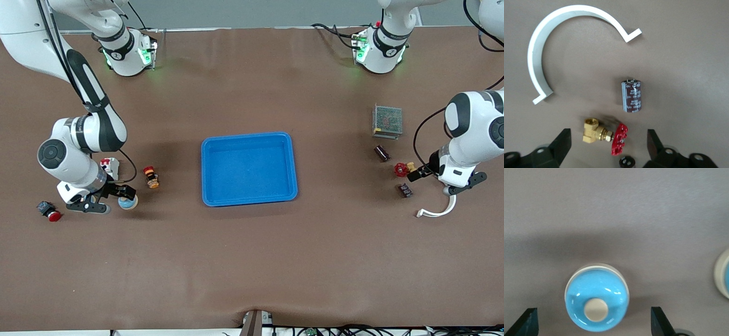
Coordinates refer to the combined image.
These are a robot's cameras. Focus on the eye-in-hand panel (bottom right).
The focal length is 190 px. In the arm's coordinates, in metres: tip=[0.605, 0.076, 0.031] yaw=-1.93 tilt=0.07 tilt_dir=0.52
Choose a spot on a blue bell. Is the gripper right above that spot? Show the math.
Blue bell: at (596, 297)
Going straight down, the gripper lands at: (594, 310)
Gap right in the image ≈ 0.002 m
Gap up in the image ≈ 0.011 m
Image right, in the arm's axes = (cos(yaw), sin(yaw)) = (cos(-1.93), sin(-1.93)) = (-0.352, -0.936)
Image up, in the arm's axes = (-sin(yaw), cos(yaw)) = (0.936, -0.352)
Move = gap right × image right + gap up × image up = 0.002 × (-0.352, -0.936) + 0.011 × (0.936, -0.352) = (0.010, -0.006) m
Goal = tip + move = (0.605, 0.076) + (0.010, -0.006) = (0.615, 0.070) m
Length of the move = √(0.010² + (-0.006)²) = 0.012 m
Lined up (within 0.02 m)? 0.012 < 0.02, so yes
